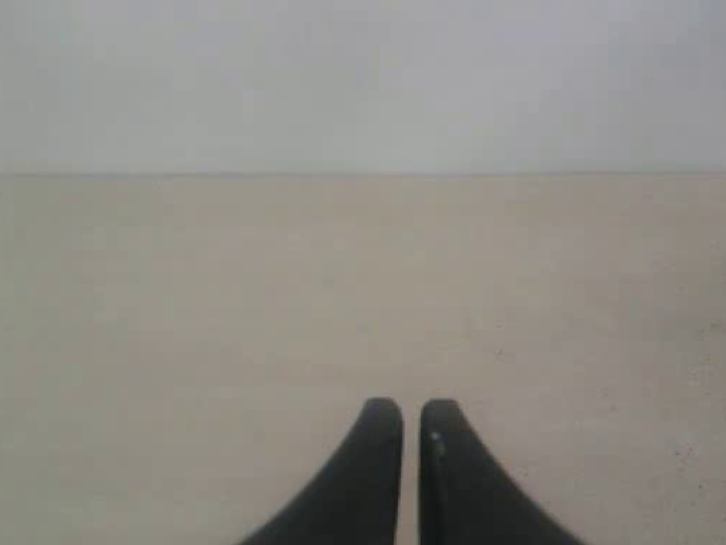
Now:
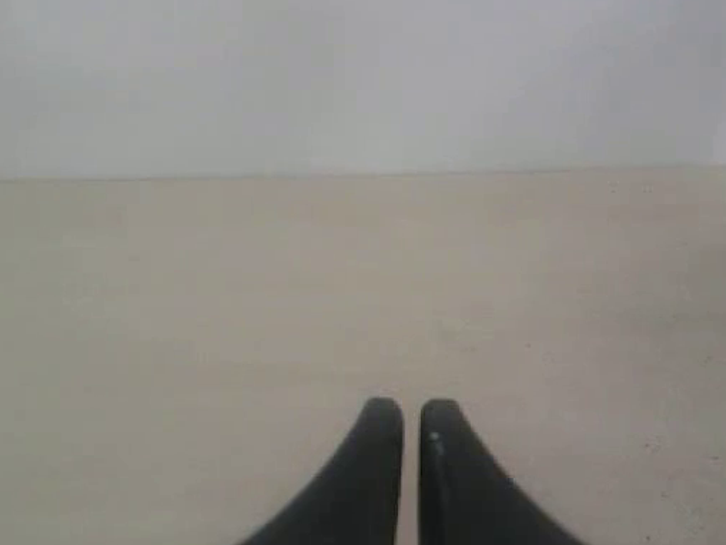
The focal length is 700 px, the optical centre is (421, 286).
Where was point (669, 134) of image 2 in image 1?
[698, 140]
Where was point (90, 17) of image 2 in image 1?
[116, 18]
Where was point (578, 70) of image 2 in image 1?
[604, 73]
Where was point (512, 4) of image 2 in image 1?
[538, 6]
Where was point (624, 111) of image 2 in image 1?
[651, 116]
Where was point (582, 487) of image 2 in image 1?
[602, 493]
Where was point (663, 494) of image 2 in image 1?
[689, 502]
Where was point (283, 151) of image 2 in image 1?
[304, 154]
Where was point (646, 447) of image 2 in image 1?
[671, 453]
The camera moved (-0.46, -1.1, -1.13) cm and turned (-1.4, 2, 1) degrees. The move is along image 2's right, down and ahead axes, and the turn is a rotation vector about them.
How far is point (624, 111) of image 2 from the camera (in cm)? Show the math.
Match in image 1: (651, 116)
Lens distortion: small
Without the rotation = (651, 116) rotated by (1.4, -2, -1) degrees = (622, 96)
Disparity in y = 96 - 111 = -15 px
Pixels from centre = 96 - 286 = -190 px
Depth = (focal length × move down - pixels from centre × move ahead) / disparity = (700 × (-1.1) - (-190) × (-1.13)) / (-15) = (-770 - 214.7) / (-15) = -984.7 / (-15) = 65.6 cm
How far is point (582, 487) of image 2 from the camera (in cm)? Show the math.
Match in image 1: (602, 493)
Lens distortion: small
Without the rotation = (602, 493) rotated by (1.4, -2, -1) degrees = (578, 470)
Disparity in y = 470 - 487 = -17 px
Pixels from centre = 470 - 286 = 184 px
Depth = (focal length × move down - pixels from centre × move ahead) / disparity = (700 × (-1.1) - 184 × (-1.13)) / (-17) = (-770 - (-207.92)) / (-17) = -562.08 / (-17) = 33.1 cm
